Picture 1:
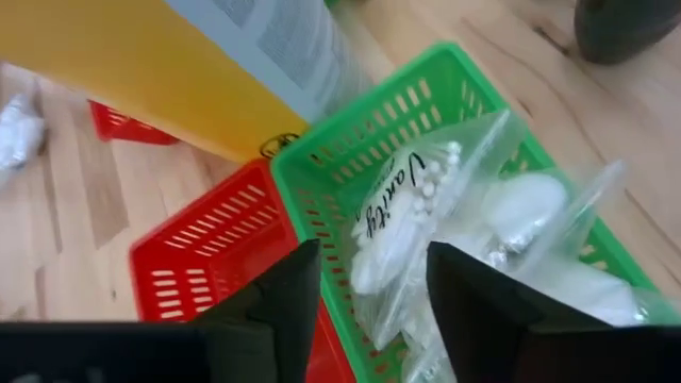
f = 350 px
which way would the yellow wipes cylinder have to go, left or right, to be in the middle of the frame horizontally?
right
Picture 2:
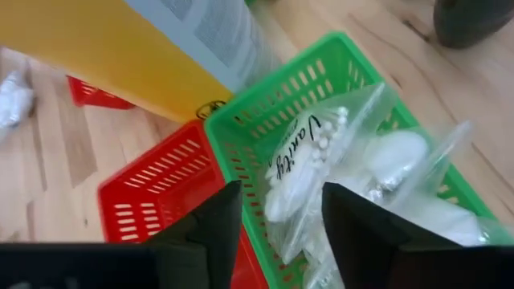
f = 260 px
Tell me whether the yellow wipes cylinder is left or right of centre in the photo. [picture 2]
left
